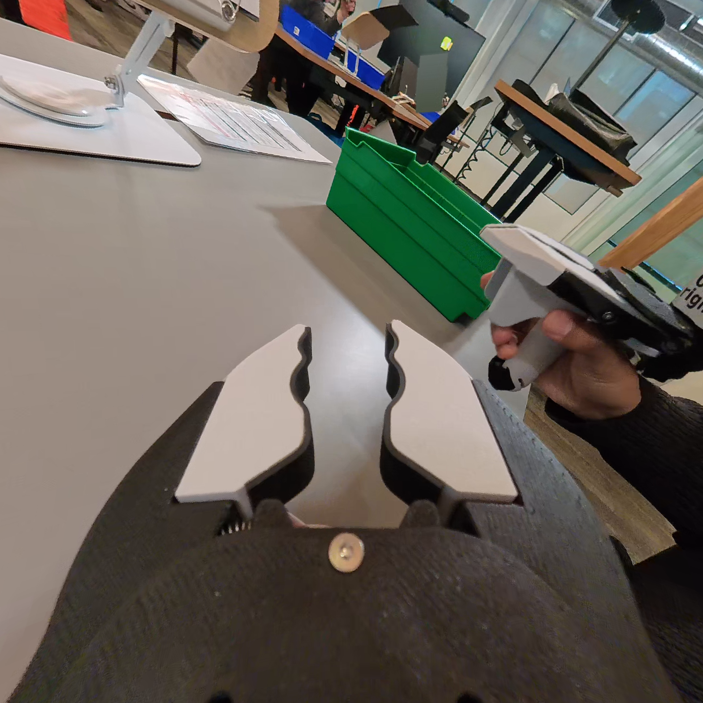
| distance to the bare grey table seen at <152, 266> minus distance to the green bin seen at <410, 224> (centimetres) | -16 |
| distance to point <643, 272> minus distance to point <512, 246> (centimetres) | 405 |
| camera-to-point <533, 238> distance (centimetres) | 20 |
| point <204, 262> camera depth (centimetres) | 25 |
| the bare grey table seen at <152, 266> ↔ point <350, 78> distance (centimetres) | 264 |
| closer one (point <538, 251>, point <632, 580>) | point <538, 251> |
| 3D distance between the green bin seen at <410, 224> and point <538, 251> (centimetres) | 22 |
